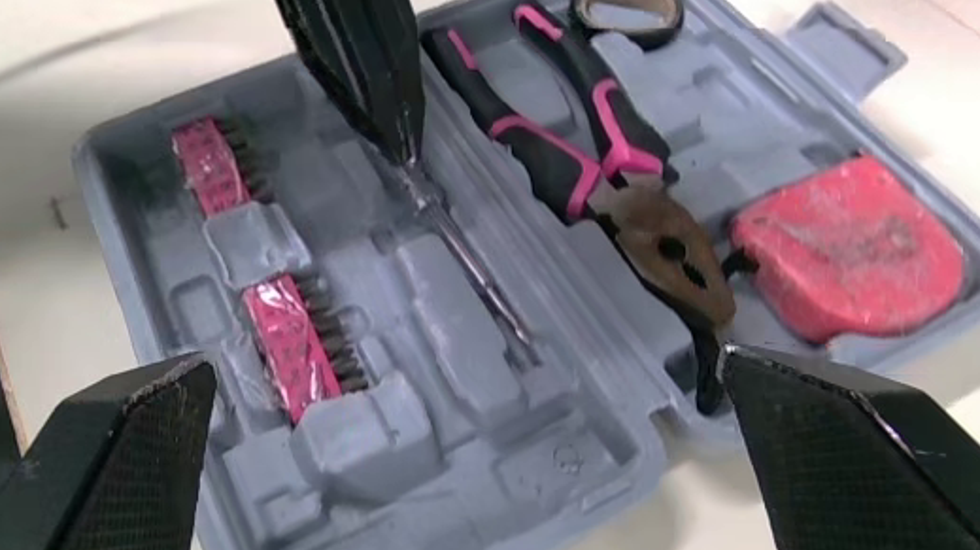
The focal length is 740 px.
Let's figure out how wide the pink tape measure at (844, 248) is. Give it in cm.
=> 5.8 centimetres
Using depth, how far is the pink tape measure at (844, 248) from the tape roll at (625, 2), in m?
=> 0.138 metres
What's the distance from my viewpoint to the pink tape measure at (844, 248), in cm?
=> 21.9 centimetres
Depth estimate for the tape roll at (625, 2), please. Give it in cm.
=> 29.6 centimetres
